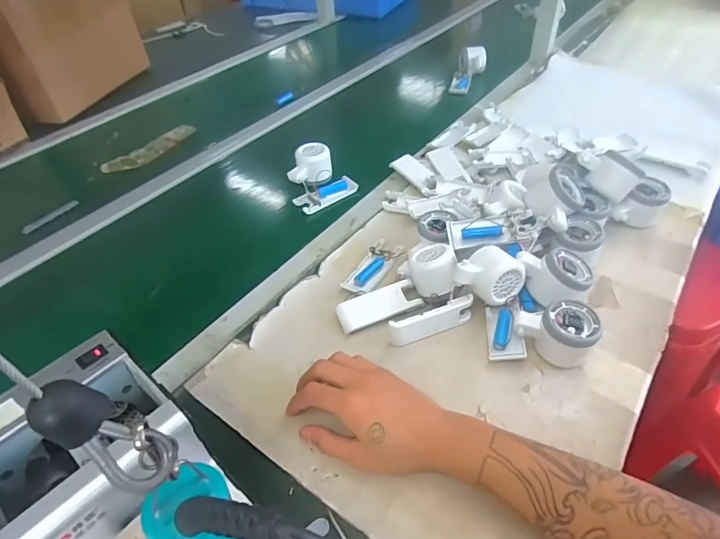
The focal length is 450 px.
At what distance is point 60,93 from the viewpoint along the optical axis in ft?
3.182

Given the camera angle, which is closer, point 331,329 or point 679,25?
point 331,329

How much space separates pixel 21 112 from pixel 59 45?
0.545 feet

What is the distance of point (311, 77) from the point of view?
1.465 meters

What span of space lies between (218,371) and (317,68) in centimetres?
126.7

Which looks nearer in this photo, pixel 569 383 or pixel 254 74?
pixel 569 383

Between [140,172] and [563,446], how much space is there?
33.54 inches

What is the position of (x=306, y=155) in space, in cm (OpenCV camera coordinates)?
(-8.8, -19.0, 75.4)

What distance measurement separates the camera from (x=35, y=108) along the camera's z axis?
3.111 ft

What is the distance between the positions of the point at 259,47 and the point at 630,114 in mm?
1059

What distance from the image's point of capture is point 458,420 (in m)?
0.407

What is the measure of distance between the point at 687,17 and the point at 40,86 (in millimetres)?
1596

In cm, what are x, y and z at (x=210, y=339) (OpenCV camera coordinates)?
(-17.8, 8.3, 54.0)

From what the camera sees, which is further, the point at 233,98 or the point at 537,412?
the point at 233,98

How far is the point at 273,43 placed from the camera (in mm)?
1409

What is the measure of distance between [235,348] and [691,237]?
632 mm

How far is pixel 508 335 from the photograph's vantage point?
504 mm

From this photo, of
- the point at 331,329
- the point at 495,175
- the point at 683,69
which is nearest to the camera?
the point at 331,329

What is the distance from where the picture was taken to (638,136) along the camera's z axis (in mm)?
852

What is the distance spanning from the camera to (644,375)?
1.572 feet

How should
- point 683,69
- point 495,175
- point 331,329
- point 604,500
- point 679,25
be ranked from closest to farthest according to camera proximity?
point 604,500 < point 331,329 < point 495,175 < point 683,69 < point 679,25

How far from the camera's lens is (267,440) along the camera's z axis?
1.472 feet

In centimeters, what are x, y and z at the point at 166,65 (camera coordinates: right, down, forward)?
(-54.4, -57.3, 127.5)
